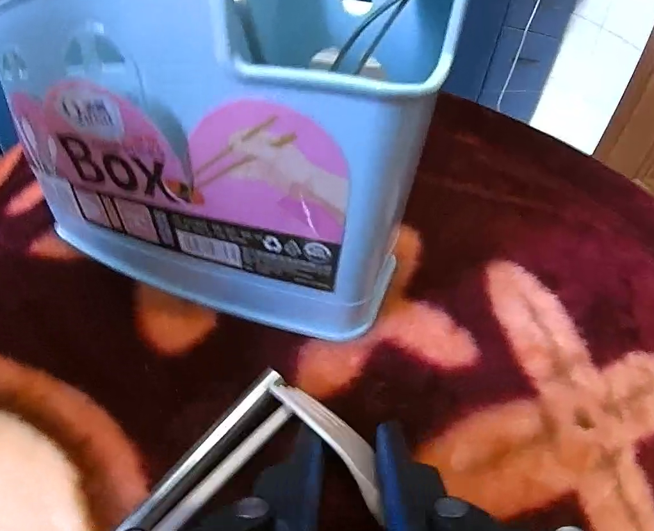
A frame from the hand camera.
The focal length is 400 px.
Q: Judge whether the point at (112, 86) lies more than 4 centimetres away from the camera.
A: Yes.
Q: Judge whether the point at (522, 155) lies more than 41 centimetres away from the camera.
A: No.
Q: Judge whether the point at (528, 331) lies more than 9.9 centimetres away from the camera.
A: Yes.
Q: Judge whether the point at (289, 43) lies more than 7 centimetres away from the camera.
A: Yes.
